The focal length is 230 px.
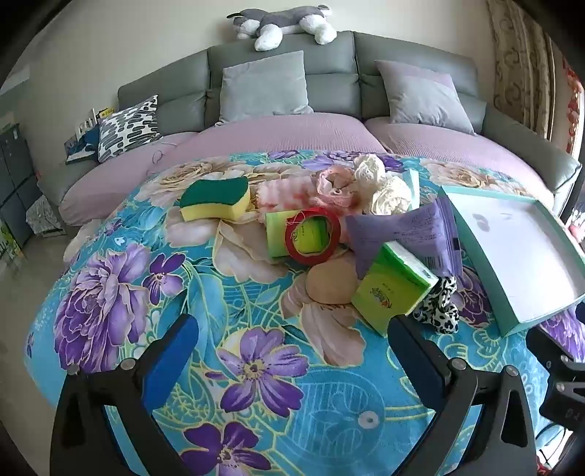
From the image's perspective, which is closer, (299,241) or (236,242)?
(299,241)

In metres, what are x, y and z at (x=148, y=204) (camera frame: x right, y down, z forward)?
(-0.262, -0.088, 0.347)

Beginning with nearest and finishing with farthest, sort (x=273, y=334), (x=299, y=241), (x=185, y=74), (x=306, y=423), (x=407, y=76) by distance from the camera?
(x=306, y=423)
(x=273, y=334)
(x=299, y=241)
(x=407, y=76)
(x=185, y=74)

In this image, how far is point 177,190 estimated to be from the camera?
1.219 feet

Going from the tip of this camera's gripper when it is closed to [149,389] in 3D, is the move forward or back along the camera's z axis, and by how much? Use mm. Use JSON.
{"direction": "back", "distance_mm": 76}

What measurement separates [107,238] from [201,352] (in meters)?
0.297

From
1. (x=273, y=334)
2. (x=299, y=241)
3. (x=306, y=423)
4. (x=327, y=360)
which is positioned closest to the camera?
(x=306, y=423)

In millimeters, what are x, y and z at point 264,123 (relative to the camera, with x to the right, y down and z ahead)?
(-93, -445, 685)

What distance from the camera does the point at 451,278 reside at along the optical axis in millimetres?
149

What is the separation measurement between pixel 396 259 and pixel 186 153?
2.197 feet

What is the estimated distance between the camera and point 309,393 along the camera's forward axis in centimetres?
14.1

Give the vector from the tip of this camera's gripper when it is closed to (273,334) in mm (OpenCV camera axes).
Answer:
(-15, 34, 48)

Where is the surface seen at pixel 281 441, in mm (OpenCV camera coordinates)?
(-7, 130, 115)

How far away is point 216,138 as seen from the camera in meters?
0.640

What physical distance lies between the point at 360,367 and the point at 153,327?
0.640ft

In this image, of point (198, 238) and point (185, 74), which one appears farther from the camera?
point (185, 74)

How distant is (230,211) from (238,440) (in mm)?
255

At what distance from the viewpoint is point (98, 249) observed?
0.276 meters

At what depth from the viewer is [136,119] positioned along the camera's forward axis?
836 millimetres

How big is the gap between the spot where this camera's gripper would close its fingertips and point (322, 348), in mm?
60

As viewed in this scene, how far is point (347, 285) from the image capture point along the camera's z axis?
204mm

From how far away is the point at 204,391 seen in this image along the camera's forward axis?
142 millimetres

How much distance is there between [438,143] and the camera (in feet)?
1.717

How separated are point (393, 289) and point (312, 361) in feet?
0.270

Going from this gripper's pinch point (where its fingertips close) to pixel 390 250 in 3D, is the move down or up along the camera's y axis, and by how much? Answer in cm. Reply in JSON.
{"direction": "up", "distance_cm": 3.6}

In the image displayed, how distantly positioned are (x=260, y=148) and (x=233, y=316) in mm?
464
